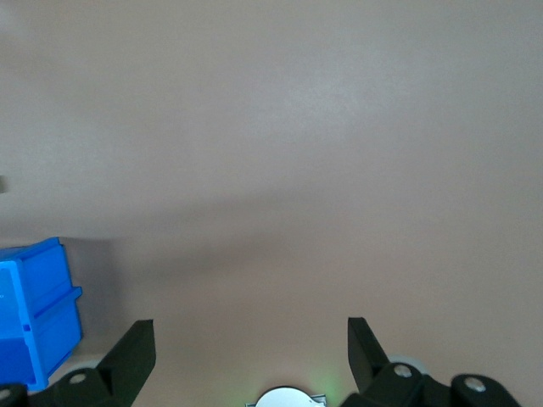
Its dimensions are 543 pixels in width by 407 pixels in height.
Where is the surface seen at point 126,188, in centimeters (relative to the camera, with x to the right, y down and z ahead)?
(-30.1, -3.3, 67.1)

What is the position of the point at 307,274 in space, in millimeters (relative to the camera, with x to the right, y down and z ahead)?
(72, 147, 694)

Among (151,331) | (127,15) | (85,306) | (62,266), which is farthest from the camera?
(85,306)

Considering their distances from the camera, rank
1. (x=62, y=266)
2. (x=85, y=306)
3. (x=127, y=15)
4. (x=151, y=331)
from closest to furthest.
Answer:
(x=151, y=331), (x=127, y=15), (x=62, y=266), (x=85, y=306)

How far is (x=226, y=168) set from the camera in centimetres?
65.6

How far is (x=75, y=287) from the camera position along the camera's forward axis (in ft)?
2.343

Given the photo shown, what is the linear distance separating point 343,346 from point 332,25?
0.658 meters

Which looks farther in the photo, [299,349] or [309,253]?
[299,349]

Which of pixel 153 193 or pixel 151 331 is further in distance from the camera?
pixel 153 193

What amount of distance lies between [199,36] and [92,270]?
533 millimetres

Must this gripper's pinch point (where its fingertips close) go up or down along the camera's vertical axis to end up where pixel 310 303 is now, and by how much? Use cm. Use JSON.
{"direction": "down", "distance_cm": 15.2}

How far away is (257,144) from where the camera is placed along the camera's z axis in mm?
645

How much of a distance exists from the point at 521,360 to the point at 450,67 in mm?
645

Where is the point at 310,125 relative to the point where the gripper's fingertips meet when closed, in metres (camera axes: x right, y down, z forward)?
(0.083, -0.213, 0.471)

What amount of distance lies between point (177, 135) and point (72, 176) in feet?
0.783

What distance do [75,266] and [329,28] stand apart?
0.713 meters

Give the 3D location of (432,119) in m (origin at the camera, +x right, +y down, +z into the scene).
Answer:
(0.304, -0.164, 0.625)

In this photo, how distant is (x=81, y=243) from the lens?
69.7 cm

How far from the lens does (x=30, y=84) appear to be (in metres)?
0.635

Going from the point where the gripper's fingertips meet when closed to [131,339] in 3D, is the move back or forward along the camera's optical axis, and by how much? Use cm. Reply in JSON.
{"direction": "back", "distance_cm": 3.5}

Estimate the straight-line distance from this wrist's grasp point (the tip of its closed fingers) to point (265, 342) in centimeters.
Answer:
61.5

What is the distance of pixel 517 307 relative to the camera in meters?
0.692

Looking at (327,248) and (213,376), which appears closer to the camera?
(327,248)

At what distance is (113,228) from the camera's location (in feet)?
2.258

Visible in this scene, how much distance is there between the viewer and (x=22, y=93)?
639 millimetres

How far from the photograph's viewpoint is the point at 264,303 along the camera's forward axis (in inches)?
27.95

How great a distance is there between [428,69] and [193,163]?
48.1cm
